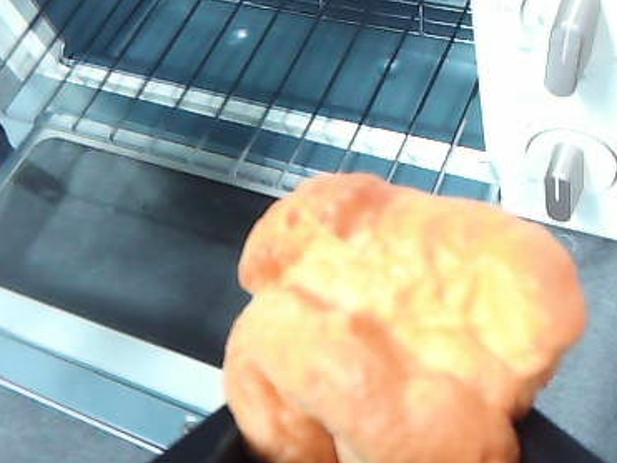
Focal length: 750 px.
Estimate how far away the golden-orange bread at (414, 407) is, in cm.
10.6
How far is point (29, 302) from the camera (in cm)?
36.6
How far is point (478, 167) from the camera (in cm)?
33.5
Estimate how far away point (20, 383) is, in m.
0.366
